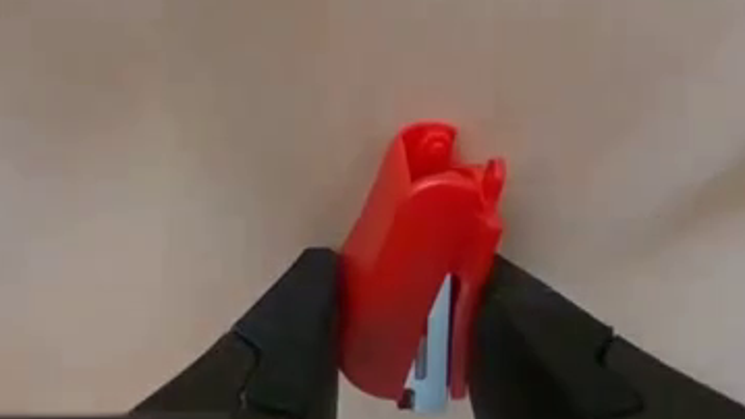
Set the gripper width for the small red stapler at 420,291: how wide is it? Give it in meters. 0.022
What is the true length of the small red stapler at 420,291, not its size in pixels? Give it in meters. 0.041
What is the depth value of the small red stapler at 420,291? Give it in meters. 0.091
